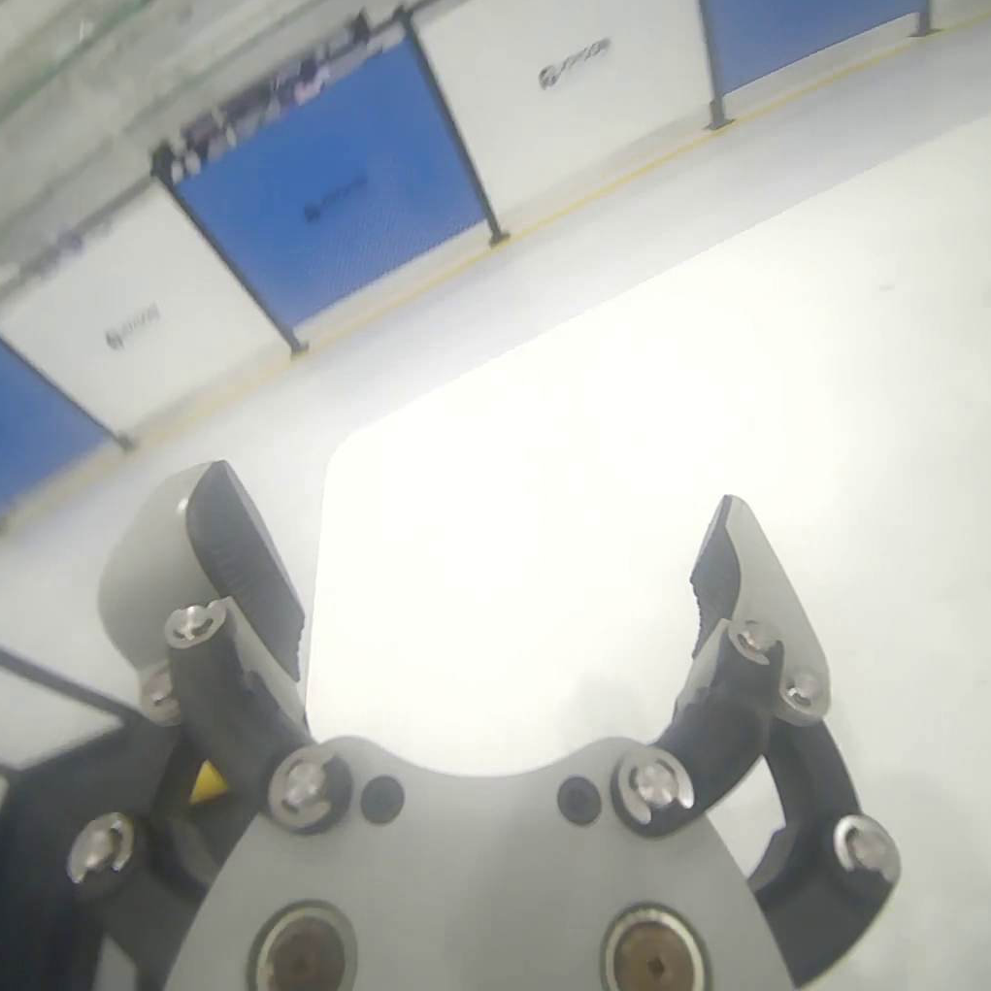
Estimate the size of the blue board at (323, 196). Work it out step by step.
True span: about 129.6 cm
Edge pixels: (223, 252), (446, 128)
Apparent span = sqrt((446 - 223)^2 + (252 - 128)^2) = 255 px
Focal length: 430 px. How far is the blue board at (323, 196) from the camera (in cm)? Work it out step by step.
Depth = focal length * true span / apparent span = 430 * 129.6 / 255 = 218.5 cm
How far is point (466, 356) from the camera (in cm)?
185.8
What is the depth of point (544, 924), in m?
0.051
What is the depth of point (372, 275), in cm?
243.6
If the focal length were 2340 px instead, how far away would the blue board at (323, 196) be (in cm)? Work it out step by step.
Depth = focal length * true span / apparent span = 2340 * 129.6 / 255 = 1189.3 cm
